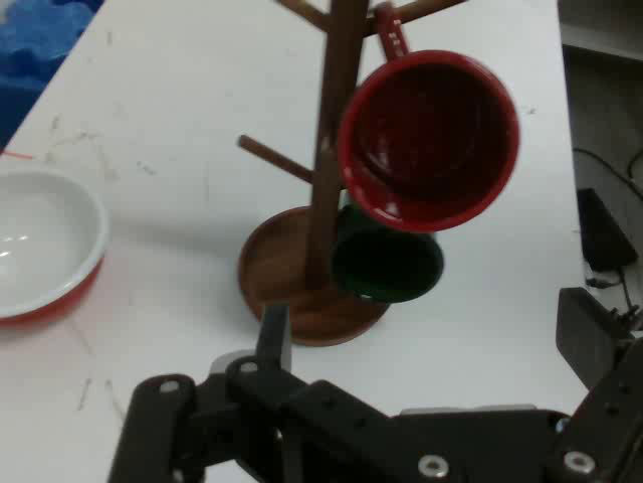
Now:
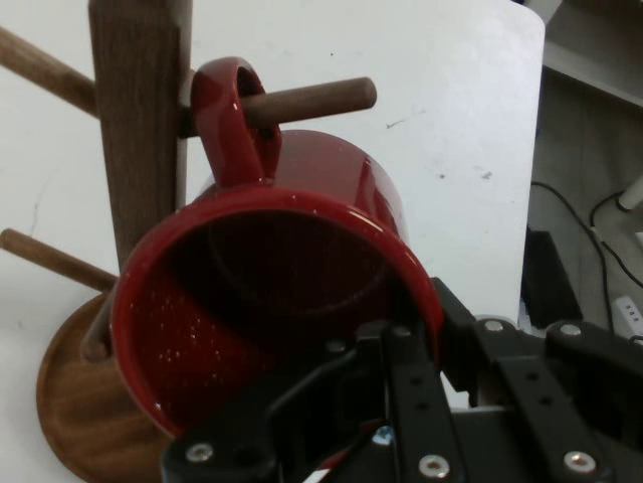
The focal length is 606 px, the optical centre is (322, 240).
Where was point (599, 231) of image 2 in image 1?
[638, 182]
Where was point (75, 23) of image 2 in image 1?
[196, 51]
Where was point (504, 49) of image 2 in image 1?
[524, 18]
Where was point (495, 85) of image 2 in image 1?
[523, 45]
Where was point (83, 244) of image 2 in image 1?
[242, 196]
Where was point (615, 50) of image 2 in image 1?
[621, 20]
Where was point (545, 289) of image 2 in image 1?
[598, 236]
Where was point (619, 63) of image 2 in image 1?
[626, 30]
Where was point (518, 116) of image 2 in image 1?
[546, 65]
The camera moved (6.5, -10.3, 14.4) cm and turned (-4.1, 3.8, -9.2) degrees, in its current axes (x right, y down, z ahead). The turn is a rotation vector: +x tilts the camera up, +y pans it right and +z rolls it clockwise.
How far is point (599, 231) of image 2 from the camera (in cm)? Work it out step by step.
In image 1: (638, 182)
Lens distortion: small
With the camera's turn undone = (638, 182) rotated by (4.1, -3.8, 9.2) degrees = (599, 188)
Parallax in y = 188 - 231 = -43 px
Pixels from centre = 188 - 240 = -52 px
Depth = (focal length × move down - pixels from centre × move ahead) / parallax = (606 × (-10.3) - (-52) × 14.4) / (-43) = (-6241.8 - (-748.8)) / (-43) = -5493 / (-43) = 127.7 cm
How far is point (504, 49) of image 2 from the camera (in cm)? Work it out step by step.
In image 1: (524, 18)
Lens distortion: small
With the camera's turn undone = (524, 18) rotated by (4.1, -3.8, 9.2) degrees = (521, 6)
Parallax in y = 6 - 49 = -43 px
Pixels from centre = 6 - 240 = -234 px
Depth = (focal length × move down - pixels from centre × move ahead) / parallax = (606 × (-10.3) - (-234) × 14.4) / (-43) = (-6241.8 - (-3369.6)) / (-43) = -2872.2 / (-43) = 66.8 cm
